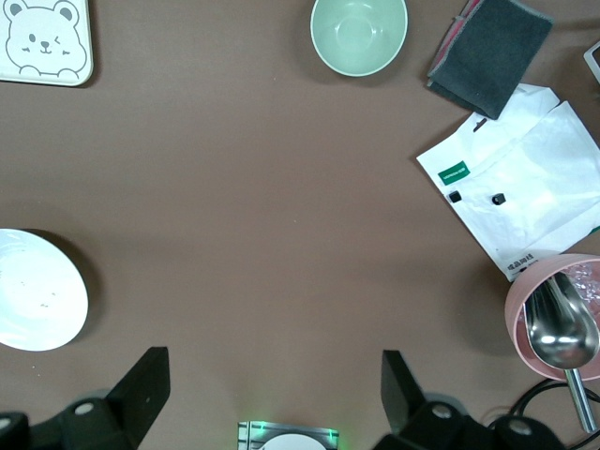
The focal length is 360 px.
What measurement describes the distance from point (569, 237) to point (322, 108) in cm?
43.0

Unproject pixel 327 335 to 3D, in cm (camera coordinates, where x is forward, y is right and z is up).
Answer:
(63.5, 4.4, -19.0)

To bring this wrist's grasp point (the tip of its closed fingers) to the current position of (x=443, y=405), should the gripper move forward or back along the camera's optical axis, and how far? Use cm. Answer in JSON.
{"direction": "back", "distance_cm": 5.8}

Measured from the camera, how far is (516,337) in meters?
0.515

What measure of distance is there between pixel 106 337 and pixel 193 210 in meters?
0.302

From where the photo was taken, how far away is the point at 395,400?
126mm

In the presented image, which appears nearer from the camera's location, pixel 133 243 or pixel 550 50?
pixel 550 50

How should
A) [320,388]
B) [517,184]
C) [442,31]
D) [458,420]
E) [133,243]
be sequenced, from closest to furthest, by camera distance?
[458,420] → [442,31] → [517,184] → [133,243] → [320,388]

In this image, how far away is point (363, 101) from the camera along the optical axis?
1.715 ft

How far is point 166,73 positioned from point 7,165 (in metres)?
0.302

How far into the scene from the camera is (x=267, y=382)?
66.9cm

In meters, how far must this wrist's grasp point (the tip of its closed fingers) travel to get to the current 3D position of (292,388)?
0.561

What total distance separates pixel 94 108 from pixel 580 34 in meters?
0.695

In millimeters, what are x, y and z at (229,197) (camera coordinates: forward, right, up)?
(571, -115, 46)

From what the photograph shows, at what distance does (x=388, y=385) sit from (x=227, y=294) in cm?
51.4

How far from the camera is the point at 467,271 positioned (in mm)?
591

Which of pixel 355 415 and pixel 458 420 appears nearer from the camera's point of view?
pixel 458 420

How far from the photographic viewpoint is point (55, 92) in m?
0.535

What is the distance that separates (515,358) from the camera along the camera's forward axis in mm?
634

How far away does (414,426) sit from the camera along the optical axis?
0.099 m

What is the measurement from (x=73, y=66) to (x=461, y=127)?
0.568 meters

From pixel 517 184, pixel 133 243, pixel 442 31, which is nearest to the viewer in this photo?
pixel 442 31

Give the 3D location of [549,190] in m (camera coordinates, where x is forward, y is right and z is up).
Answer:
(0.541, 0.372, 0.054)

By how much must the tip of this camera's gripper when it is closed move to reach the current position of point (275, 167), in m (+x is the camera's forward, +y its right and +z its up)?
(0.391, -0.031, 0.150)

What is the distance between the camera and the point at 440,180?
0.543m

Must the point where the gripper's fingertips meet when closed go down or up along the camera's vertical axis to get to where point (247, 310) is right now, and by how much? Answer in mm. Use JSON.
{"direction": "down", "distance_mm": 86}

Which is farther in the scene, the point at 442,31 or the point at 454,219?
the point at 454,219
